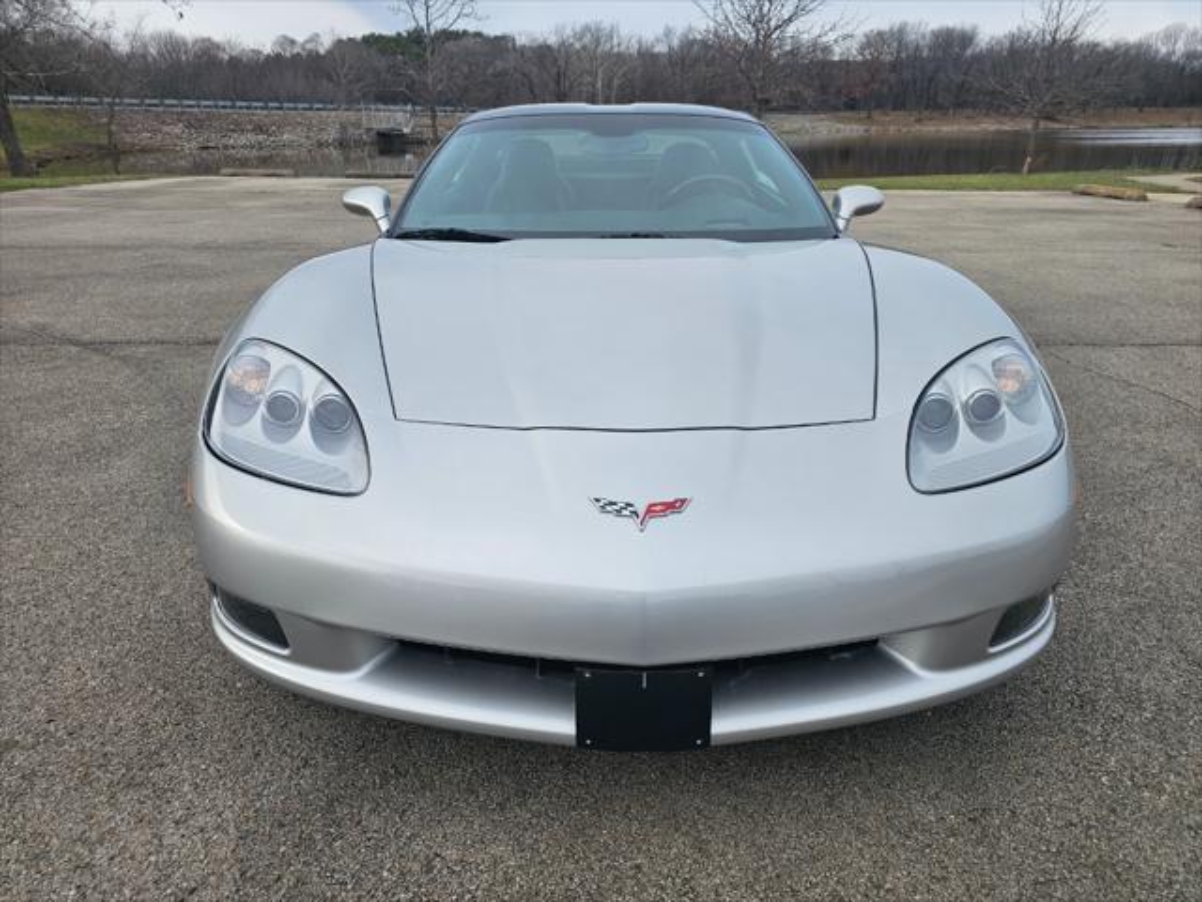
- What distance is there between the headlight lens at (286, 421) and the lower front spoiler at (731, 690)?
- I get 107.5 cm.
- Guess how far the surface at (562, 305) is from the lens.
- Maybe 242.6 cm.
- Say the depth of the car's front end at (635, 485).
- It's roughly 195.4 cm from the lens.
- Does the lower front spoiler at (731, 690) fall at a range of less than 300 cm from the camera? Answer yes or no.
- yes
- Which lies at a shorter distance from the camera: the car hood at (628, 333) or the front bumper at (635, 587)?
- Pretty sure it's the front bumper.
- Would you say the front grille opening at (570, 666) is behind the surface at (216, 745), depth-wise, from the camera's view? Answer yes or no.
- no
